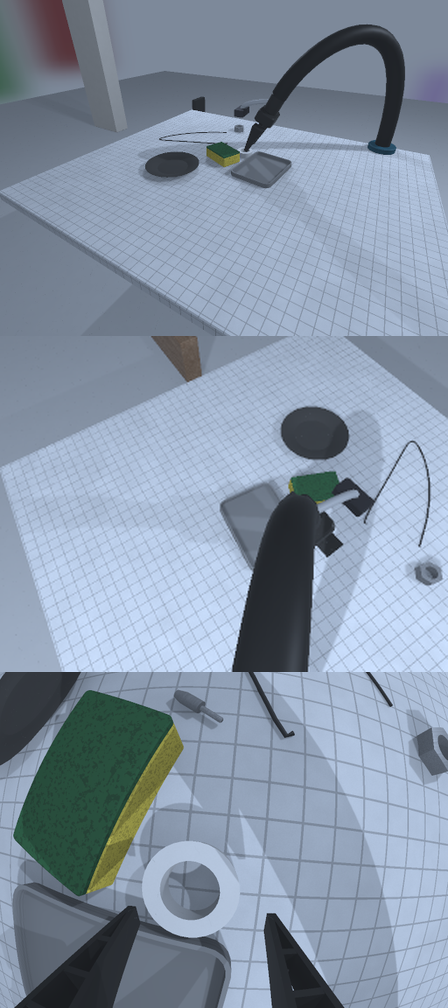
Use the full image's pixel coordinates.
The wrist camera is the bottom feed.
If we only count the gripper's forward direction, how far is the tray from the fingertips? -> approximately 0.6 cm
Would the gripper still be short of the nut after advancing 14 cm in the direction it points? -> no
Operator question: how far should I jog the arm left/right and up/down to center on the plate? -> left by 18.0 cm, up by 14.2 cm
